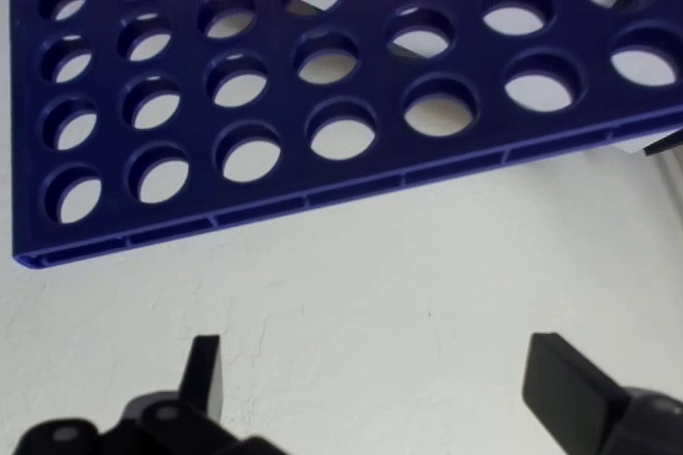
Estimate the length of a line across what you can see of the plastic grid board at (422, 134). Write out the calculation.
Actual size ≈ 22.8 cm
Endpoints: (12, 134), (645, 134)
Apparent size = 645 - 12 = 633 px
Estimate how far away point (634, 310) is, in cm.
83.5
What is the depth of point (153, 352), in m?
0.34
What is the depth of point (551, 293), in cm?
68.9
